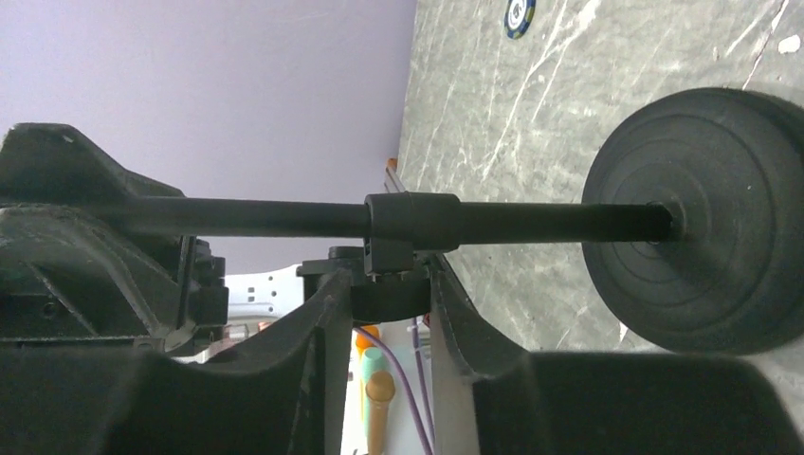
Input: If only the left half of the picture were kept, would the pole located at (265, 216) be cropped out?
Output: No
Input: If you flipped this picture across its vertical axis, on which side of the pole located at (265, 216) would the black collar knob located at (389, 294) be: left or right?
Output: Left
